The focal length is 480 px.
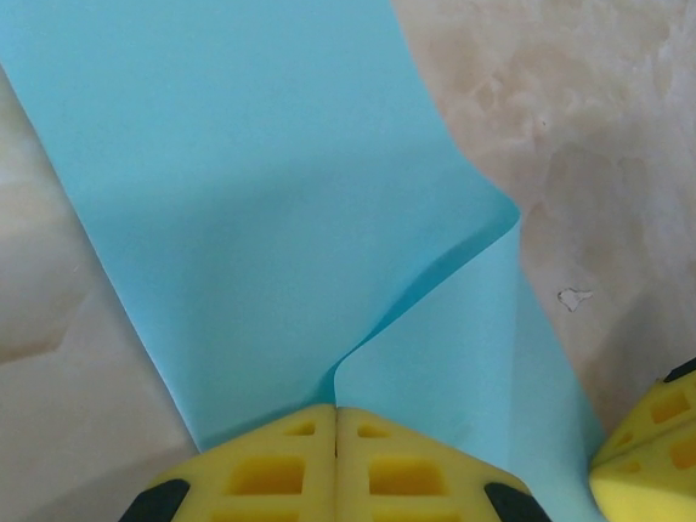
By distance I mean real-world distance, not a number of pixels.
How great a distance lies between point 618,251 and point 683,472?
0.264ft

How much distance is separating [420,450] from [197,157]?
0.226 ft

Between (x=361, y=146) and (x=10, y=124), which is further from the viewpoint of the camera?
(x=361, y=146)

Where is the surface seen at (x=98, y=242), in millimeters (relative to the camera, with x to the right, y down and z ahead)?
(-44, -3, 83)

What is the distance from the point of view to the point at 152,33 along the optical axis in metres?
0.097

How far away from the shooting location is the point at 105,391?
0.080 m

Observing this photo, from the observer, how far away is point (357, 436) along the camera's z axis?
7.8 centimetres

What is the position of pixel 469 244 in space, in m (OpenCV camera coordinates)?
(0.033, -0.004, 0.130)

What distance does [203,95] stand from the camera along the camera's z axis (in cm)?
9.9

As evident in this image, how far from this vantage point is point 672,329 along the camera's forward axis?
0.564 ft

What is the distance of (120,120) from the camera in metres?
0.090

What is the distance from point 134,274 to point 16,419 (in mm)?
29

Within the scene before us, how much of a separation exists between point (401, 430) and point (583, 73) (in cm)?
16.3

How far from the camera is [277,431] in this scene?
0.261ft

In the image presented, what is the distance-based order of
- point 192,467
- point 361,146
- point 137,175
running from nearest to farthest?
1. point 192,467
2. point 137,175
3. point 361,146

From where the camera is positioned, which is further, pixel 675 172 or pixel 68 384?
pixel 675 172

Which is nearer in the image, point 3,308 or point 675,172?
point 3,308

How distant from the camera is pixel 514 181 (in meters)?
0.146

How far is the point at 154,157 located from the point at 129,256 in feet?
0.067

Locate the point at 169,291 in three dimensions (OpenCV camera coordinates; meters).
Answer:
(-0.033, 0.006, 0.088)

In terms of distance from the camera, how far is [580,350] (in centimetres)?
14.4

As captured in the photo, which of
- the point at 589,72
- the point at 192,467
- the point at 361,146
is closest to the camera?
the point at 192,467

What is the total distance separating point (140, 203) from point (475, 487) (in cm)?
7.4
